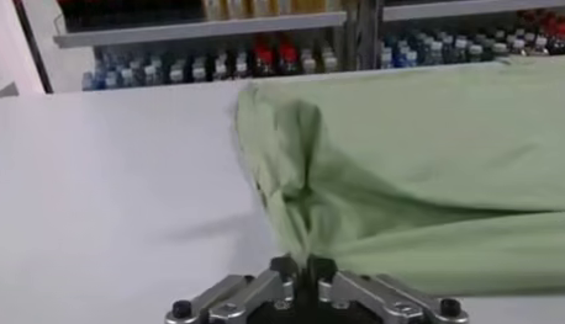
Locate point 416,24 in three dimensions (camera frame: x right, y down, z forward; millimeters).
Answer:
(489, -505, 1497)

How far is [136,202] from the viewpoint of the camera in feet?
1.022

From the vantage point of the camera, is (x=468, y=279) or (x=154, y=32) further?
(x=154, y=32)

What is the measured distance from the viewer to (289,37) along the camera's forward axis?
4.789 ft

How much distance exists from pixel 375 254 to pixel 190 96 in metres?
0.315

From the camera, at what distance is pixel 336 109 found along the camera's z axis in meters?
0.434

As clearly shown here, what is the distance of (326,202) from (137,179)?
16.4 centimetres

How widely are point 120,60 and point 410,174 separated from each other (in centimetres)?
140.7

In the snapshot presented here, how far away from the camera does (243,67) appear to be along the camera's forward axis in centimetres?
132.3

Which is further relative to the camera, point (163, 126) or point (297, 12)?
point (297, 12)

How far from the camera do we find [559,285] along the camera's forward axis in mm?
224

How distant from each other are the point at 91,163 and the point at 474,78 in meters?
0.428

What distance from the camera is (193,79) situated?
1.361 meters

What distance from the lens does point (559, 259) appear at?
9.13 inches

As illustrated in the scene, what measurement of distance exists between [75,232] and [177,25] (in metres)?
1.042

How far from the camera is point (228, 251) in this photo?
0.857 ft

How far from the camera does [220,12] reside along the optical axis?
1.231 metres

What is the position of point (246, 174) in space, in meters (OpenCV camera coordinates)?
(-0.031, 0.010, 0.337)

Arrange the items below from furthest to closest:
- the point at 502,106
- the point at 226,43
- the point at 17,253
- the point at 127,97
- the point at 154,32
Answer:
the point at 226,43
the point at 154,32
the point at 127,97
the point at 502,106
the point at 17,253

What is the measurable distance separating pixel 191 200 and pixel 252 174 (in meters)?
0.053

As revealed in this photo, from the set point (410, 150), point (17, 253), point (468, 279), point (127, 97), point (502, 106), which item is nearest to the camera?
point (468, 279)

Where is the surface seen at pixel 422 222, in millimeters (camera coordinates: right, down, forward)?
(95, 41, 278)

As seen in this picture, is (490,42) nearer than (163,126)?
No
